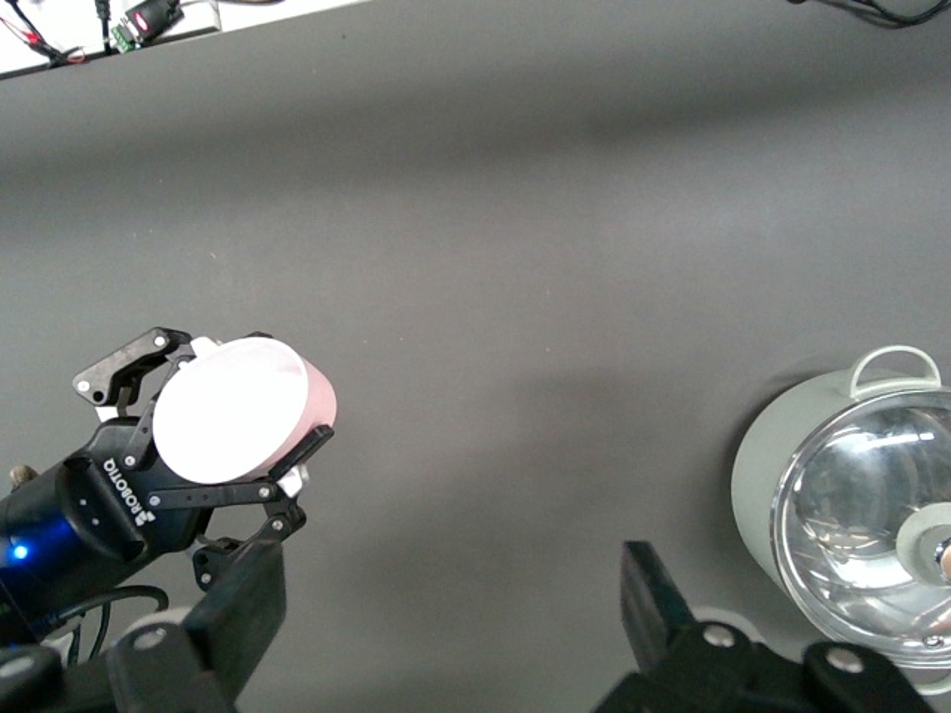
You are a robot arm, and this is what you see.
Question: need width of the cup
Tell me briefly.
Answer: Edge to edge, the cup spans 9.8cm.

Question: What's the camera depth reading for the cup? Tell me briefly.
Answer: The cup sits 31.4cm from the camera.

